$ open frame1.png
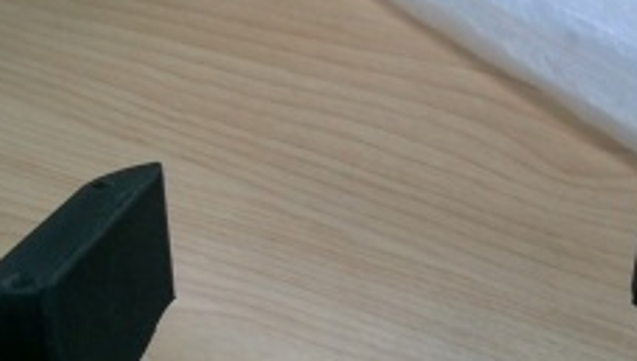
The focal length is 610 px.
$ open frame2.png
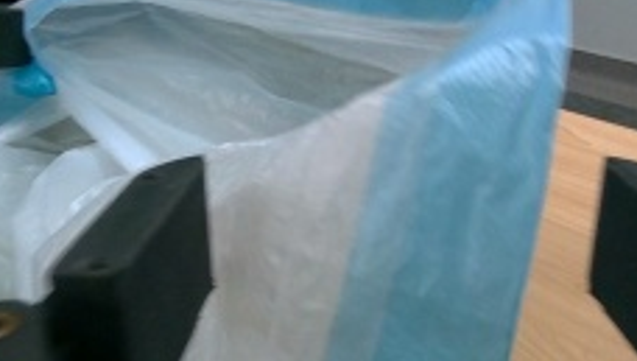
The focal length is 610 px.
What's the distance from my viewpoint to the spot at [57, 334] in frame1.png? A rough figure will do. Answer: Roughly 7 cm
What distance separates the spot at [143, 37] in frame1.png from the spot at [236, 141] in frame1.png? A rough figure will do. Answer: Roughly 8 cm
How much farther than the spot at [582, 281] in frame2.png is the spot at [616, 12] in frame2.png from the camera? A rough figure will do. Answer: Roughly 135 cm
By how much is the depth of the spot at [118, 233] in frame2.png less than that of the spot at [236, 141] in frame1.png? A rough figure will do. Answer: 14 cm
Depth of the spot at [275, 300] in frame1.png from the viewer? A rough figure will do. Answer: Roughly 17 cm
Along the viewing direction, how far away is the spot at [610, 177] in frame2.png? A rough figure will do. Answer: Roughly 9 cm
